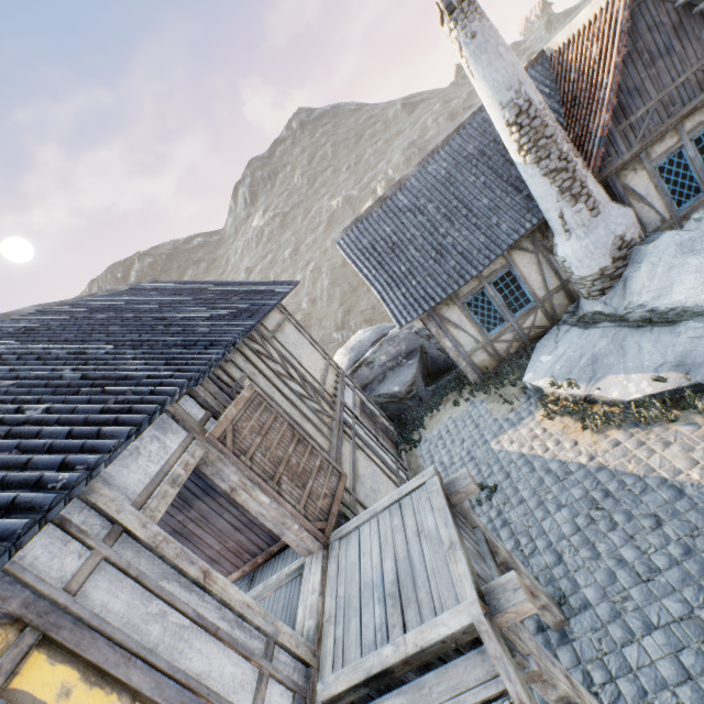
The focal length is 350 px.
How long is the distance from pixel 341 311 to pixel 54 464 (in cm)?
3937

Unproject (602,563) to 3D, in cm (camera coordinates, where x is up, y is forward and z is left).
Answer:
(-311, 518, -368)

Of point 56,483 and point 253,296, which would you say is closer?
point 56,483

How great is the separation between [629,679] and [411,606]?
3.21 meters

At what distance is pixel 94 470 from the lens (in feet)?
7.86

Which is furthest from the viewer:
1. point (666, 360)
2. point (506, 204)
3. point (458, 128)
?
point (458, 128)

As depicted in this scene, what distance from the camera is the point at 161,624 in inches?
106

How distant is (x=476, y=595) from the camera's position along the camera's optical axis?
2916mm

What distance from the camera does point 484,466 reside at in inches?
320

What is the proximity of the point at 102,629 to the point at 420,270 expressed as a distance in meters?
9.27

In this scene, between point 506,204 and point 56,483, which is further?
point 506,204

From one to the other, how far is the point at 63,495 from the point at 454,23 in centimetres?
975

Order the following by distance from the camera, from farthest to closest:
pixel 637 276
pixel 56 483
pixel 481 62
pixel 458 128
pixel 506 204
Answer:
pixel 458 128
pixel 506 204
pixel 637 276
pixel 481 62
pixel 56 483

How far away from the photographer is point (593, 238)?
801cm

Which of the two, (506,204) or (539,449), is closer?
(539,449)

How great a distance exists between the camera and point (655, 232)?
802cm

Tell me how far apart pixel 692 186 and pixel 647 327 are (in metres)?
3.99

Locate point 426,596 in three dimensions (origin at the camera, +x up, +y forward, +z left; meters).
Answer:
(-2.25, 3.24, -0.68)

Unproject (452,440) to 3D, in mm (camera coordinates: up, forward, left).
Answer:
(-2421, 9625, -2752)

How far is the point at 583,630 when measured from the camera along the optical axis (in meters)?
4.75

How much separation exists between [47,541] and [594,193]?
10409 mm

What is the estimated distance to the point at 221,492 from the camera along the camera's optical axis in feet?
17.3

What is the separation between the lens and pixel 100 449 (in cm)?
257
